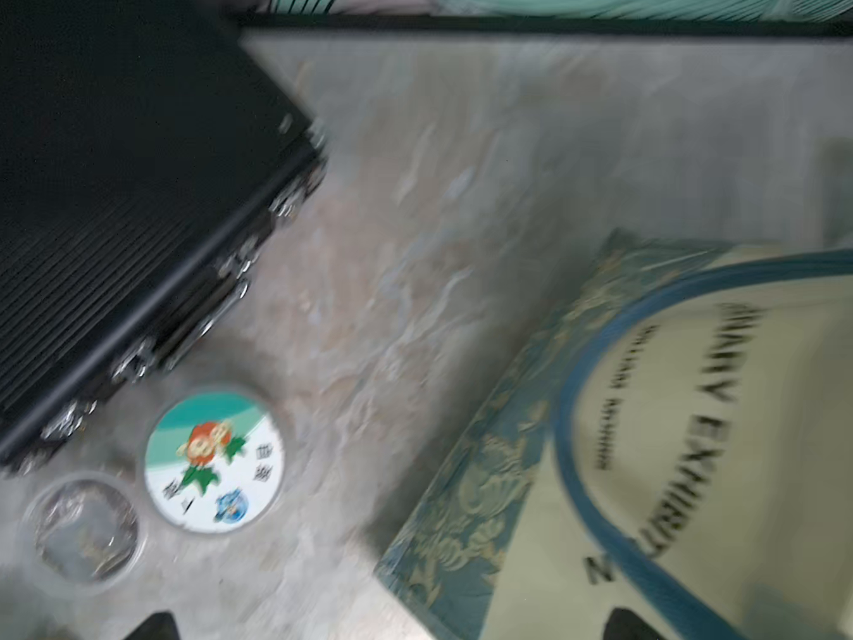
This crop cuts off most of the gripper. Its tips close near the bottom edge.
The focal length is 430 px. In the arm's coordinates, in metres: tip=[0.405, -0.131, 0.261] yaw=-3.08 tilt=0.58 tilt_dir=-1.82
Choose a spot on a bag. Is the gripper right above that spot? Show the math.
Bag: pixel (712, 455)
Going straight down, the gripper lands at: (328, 476)
Offset right in the picture ≈ 0.150 m
Offset up in the picture ≈ 0.028 m
Picture right, in the arm's axes = (cos(yaw), sin(yaw)) = (cos(-3.08), sin(-3.08)) = (-0.998, -0.062)
Picture up, in the arm's axes = (-sin(yaw), cos(yaw)) = (0.062, -0.998)
Move = offset right · picture right + offset up · picture up = 0.150 · (-0.998, -0.062) + 0.028 · (0.062, -0.998) = (-0.148, -0.037) m
Target = tip + move = (0.405, -0.131) + (-0.148, -0.037) = (0.257, -0.168) m
Length of the move = √((-0.148)² + (-0.037)²) = 0.153 m
Lined up (within 0.02 m)? 0.153 ≥ 0.02, so no
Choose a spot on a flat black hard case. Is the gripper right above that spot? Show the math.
Flat black hard case: pixel (21, 225)
Going straight down, the gripper lands at: (328, 476)
Offset right in the picture ≈ -0.184 m
Offset up in the picture ≈ 0.149 m
Picture right, in the arm's axes = (cos(yaw), sin(yaw)) = (cos(-3.08), sin(-3.08)) = (-0.998, -0.062)
Picture up, in the arm's axes = (-sin(yaw), cos(yaw)) = (0.062, -0.998)
Move = offset right · picture right + offset up · picture up = -0.184 · (-0.998, -0.062) + 0.149 · (0.062, -0.998) = (0.193, -0.137) m
Target = tip + move = (0.405, -0.131) + (0.193, -0.137) = (0.598, -0.268) m
Length of the move = √(0.193² + (-0.137)²) = 0.237 m
Lined up (within 0.02 m)? 0.237 ≥ 0.02, so no
